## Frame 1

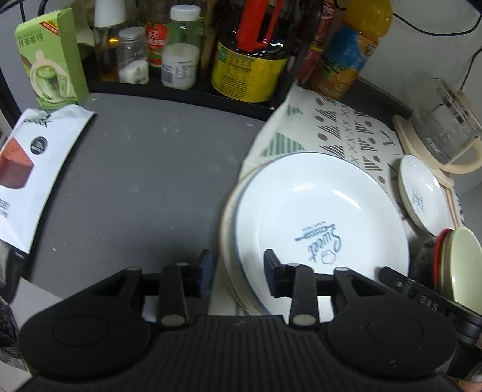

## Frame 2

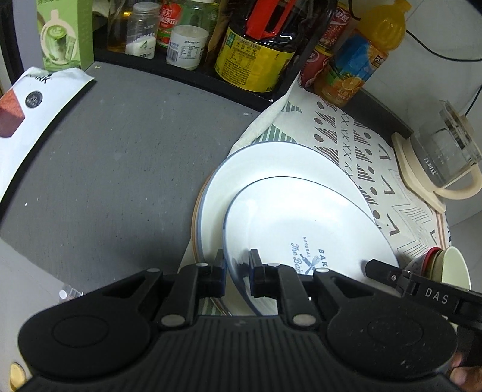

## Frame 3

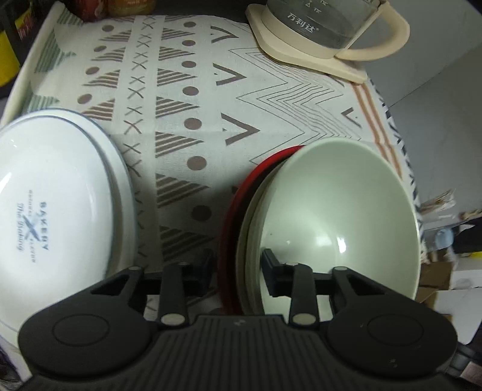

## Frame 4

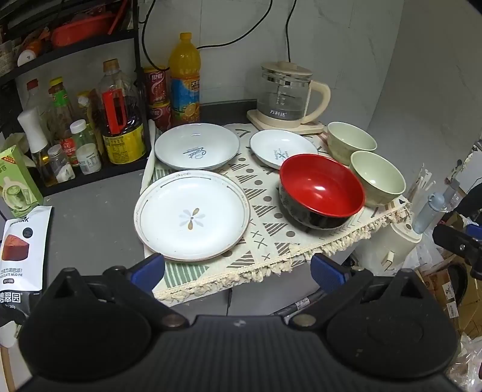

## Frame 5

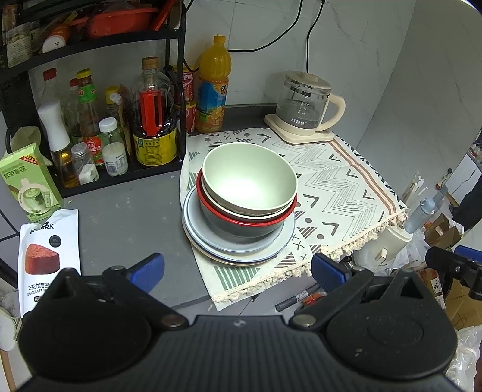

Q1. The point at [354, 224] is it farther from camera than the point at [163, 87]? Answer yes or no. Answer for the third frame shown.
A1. no

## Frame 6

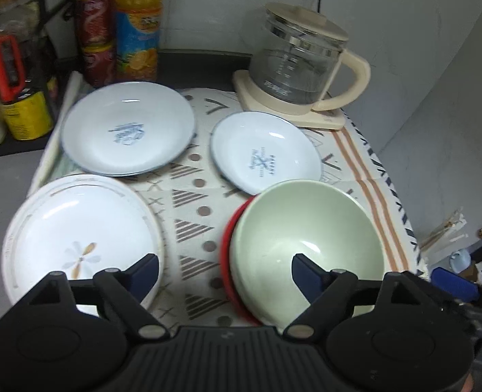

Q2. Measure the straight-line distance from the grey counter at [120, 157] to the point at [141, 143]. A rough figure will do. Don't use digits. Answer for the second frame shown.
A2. three centimetres

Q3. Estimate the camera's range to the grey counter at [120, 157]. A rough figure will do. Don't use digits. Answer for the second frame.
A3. twenty-two centimetres

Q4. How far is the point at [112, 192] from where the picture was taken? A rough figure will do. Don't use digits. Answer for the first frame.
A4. twenty-three centimetres

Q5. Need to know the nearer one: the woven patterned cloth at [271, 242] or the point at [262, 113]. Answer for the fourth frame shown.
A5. the woven patterned cloth at [271, 242]

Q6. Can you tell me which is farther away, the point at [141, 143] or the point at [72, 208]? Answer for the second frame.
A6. the point at [141, 143]

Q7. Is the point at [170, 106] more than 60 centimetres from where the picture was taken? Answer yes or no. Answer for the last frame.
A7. no

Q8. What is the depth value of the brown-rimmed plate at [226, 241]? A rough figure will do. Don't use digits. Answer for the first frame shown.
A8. twenty centimetres

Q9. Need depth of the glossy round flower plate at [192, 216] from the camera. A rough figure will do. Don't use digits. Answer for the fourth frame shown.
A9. forty centimetres

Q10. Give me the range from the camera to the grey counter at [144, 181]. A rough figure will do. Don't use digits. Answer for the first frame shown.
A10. twenty-four centimetres

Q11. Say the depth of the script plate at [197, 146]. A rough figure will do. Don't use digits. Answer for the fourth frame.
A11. fifty-six centimetres

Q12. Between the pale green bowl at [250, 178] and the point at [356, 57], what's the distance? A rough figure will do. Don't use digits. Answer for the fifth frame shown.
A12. eighty-one centimetres

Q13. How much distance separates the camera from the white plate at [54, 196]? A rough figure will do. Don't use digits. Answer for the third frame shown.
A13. fifteen centimetres

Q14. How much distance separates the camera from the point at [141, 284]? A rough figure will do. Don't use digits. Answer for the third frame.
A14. nine centimetres

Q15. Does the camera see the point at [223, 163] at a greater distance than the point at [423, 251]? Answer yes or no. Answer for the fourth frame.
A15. no

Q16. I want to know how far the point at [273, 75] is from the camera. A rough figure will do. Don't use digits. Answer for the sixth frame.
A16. thirty-nine centimetres

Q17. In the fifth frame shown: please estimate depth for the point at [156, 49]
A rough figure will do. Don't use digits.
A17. forty-four centimetres

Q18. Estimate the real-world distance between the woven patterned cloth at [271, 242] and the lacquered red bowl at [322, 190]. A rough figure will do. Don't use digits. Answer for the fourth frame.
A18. seventeen centimetres

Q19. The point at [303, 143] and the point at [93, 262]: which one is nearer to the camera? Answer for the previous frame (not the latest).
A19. the point at [93, 262]

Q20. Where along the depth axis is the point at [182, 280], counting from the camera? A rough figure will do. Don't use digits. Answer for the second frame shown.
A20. nine centimetres

